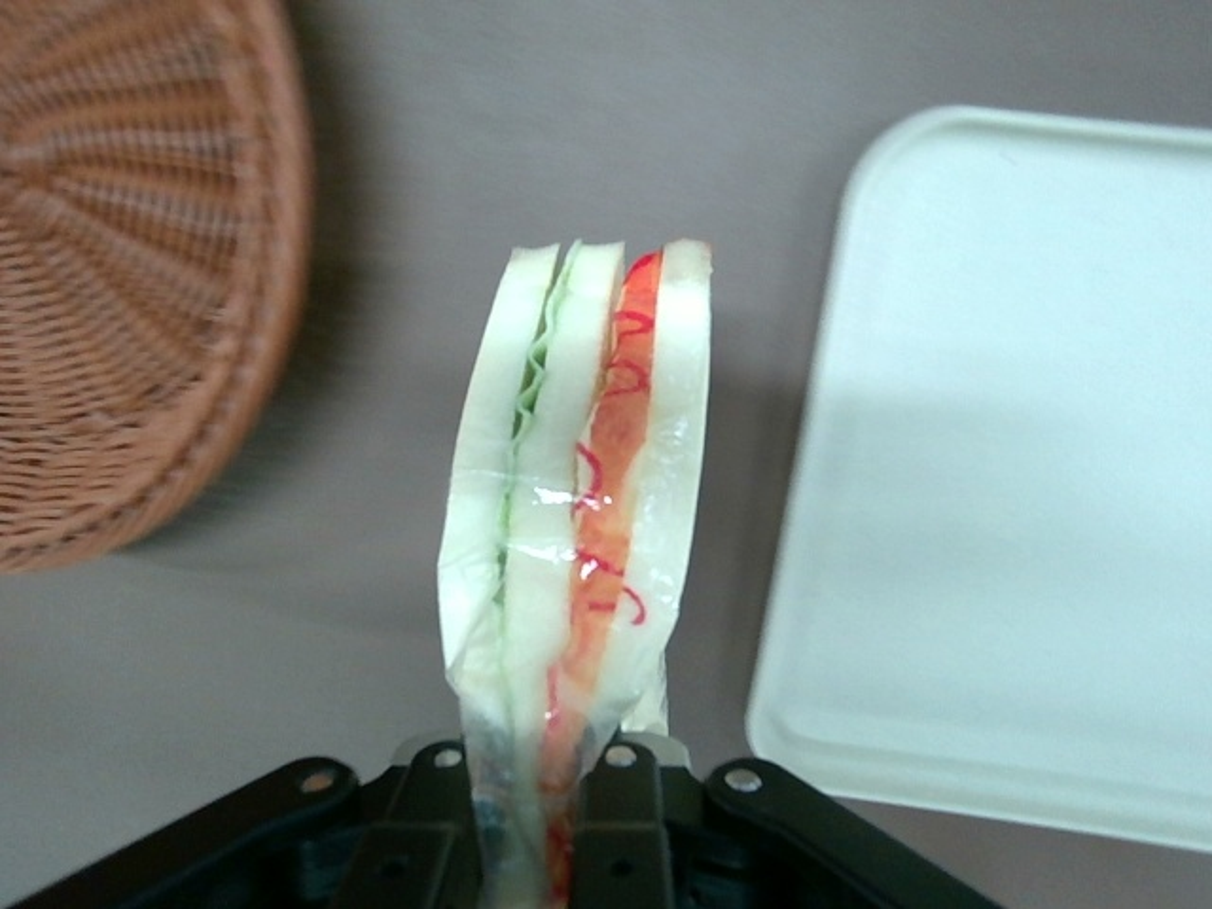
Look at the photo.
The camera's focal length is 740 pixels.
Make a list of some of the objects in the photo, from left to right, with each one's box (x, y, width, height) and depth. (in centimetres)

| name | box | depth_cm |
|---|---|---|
| brown wicker basket | [0, 0, 311, 572] | 25.3 |
| white plastic tray | [748, 108, 464, 742] | 28.9 |

